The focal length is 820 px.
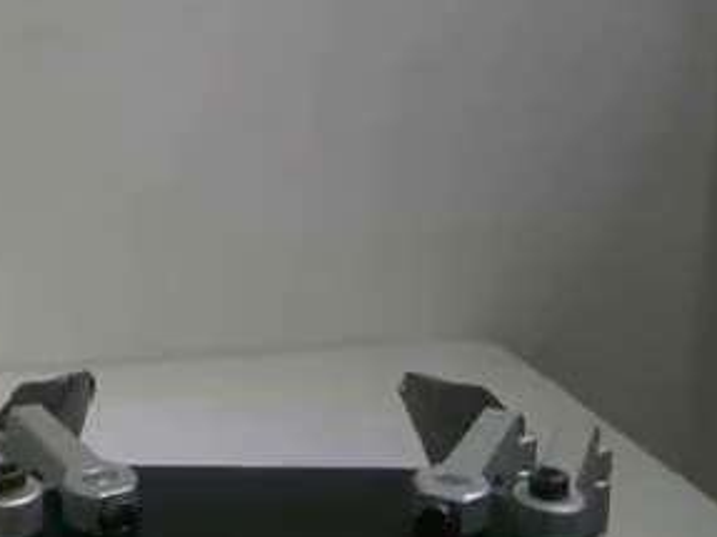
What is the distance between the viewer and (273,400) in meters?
0.587

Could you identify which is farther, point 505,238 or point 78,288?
point 505,238

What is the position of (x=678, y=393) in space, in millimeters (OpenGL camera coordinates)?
(276, -108, -797)

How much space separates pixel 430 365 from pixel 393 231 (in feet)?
0.370

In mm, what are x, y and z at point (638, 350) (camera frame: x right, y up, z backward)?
(238, -69, -776)

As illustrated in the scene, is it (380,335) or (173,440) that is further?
(380,335)

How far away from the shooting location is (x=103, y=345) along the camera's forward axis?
650 mm

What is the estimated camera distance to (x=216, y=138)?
635mm

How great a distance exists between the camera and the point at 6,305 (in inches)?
24.54

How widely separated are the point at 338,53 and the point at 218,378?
27.1cm

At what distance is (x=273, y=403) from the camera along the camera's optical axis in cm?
58.1

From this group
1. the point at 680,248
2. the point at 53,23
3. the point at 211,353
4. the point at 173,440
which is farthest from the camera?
the point at 680,248

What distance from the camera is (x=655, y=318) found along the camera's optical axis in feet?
2.538

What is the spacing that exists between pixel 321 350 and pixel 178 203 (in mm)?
170

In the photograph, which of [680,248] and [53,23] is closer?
[53,23]

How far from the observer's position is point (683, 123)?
0.737 meters

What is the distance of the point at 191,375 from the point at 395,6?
0.333 metres

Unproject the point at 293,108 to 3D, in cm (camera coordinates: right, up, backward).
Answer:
(-5.3, 12.7, -64.6)

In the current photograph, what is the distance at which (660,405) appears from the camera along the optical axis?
795 millimetres

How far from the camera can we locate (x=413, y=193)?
68.9 cm

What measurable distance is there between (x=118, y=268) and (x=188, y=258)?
0.057 metres

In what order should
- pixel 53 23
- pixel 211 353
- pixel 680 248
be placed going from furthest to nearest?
pixel 680 248 → pixel 211 353 → pixel 53 23

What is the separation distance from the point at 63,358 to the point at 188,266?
0.417ft
